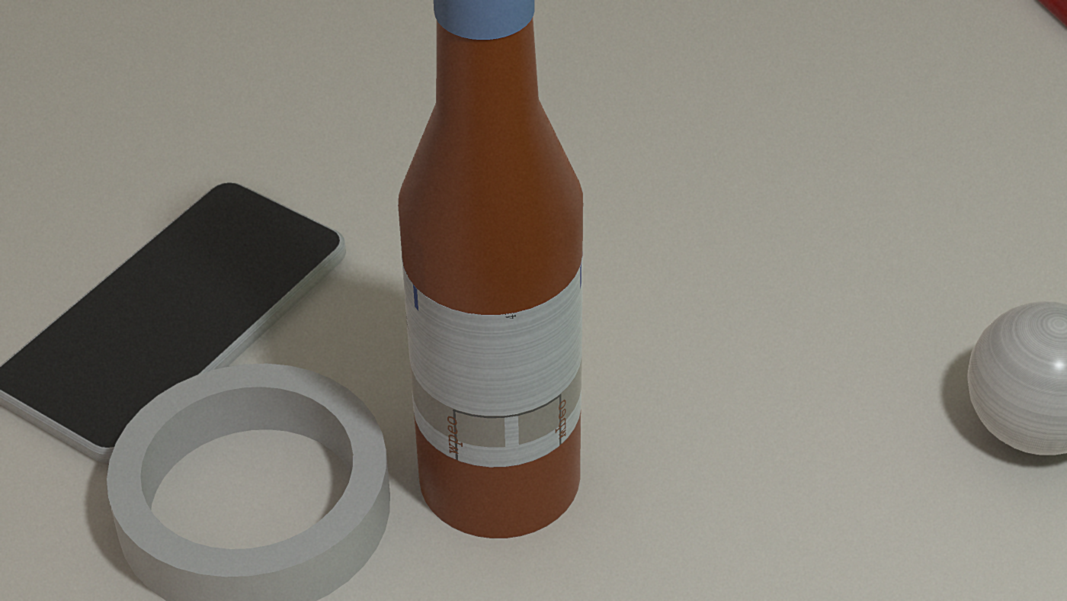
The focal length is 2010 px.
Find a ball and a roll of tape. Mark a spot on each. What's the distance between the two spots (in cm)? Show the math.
Ball: at (1023, 377), depth ≈ 71.5 cm
Roll of tape: at (227, 413), depth ≈ 75.4 cm
Offset across the image ≈ 29.0 cm
Depth offset = 75.4 - 71.5 = 3.9 cm
Distance = sqrt(offset across the image^2 + depth offset^2) = sqrt(29.0^2 + 3.9^2) = 29.3 cm
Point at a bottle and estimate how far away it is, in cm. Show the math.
Location: (493, 283)
Edges: (402, 269), (582, 269)
Span in the image = 582 - 402 = 180 px
True span ≈ 5.9 cm
Distance = focal length * true span / span in the image = 2010 * 5.9 / 180 = 65.9 cm
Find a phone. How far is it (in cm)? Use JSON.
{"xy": [168, 315], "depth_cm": 79.5}
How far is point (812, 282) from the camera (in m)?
0.817
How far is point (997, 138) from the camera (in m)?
0.880
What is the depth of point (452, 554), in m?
0.720
